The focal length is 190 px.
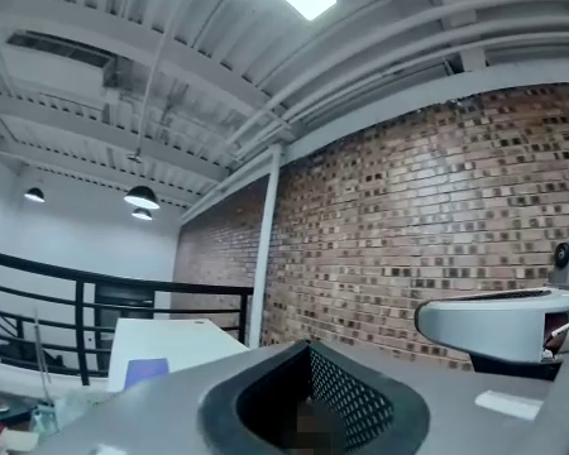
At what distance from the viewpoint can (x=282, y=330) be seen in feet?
5.161

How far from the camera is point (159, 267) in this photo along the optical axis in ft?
17.889

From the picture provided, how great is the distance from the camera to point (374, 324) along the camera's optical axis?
3.255 ft

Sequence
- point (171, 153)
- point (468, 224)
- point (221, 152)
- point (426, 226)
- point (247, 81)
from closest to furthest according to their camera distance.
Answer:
point (468, 224), point (426, 226), point (247, 81), point (221, 152), point (171, 153)

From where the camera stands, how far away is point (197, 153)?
3.163m

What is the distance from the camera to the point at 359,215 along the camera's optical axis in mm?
1283

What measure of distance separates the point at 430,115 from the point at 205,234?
3.927 meters

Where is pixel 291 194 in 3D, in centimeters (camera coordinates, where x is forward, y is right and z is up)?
(194.7, 6.8, 34.3)

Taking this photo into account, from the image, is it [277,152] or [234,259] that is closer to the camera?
[277,152]

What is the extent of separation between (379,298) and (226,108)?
2.568 meters

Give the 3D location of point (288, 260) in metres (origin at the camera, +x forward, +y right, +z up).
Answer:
(1.732, 0.038, -0.306)

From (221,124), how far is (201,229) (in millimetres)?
2408

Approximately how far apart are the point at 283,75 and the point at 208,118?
1.187 metres

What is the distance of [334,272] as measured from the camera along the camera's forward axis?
1.327 meters

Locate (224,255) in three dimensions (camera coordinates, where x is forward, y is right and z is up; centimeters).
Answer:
(287.2, -92.2, -42.2)

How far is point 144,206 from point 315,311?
290.2cm

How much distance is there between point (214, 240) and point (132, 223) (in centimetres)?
372.0

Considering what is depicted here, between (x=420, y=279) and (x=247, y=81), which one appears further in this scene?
(x=247, y=81)

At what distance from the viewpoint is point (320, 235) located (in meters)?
1.518

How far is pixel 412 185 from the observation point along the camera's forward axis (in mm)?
1033

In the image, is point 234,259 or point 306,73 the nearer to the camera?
point 306,73

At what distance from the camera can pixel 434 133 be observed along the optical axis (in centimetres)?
97.9

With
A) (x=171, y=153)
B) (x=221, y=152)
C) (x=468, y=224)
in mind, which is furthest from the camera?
(x=171, y=153)
